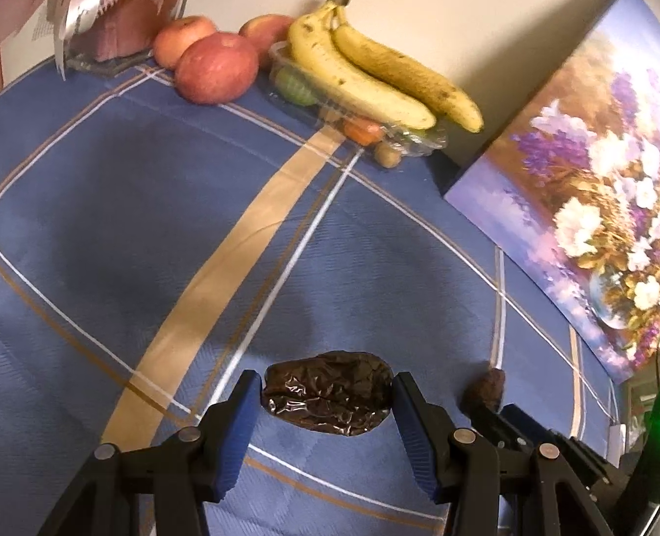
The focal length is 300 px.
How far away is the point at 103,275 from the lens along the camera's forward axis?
140 millimetres

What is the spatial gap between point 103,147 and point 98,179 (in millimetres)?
36

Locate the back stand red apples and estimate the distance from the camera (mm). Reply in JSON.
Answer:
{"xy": [215, 67], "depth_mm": 200}

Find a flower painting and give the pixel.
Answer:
(612, 187)

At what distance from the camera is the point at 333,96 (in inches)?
9.57

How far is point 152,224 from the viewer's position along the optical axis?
167mm

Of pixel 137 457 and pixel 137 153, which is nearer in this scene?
pixel 137 457

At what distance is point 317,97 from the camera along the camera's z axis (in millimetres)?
257

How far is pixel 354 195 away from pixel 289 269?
0.095 m

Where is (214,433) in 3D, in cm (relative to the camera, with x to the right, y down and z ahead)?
(-3.2, 4.5, 6.9)

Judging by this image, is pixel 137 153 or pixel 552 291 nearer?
pixel 137 153

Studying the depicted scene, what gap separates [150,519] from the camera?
9.3 cm

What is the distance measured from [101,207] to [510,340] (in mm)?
368

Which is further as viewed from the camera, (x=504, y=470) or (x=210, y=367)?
(x=210, y=367)

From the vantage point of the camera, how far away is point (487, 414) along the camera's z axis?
0.540 ft

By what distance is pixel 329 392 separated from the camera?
0.109 metres

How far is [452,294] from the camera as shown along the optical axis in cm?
24.7

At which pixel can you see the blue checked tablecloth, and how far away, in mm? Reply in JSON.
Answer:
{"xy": [121, 256], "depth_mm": 150}

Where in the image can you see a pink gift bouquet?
(112, 6)

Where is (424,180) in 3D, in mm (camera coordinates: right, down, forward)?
(104, -99, 313)

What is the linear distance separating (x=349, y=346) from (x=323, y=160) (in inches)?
6.32
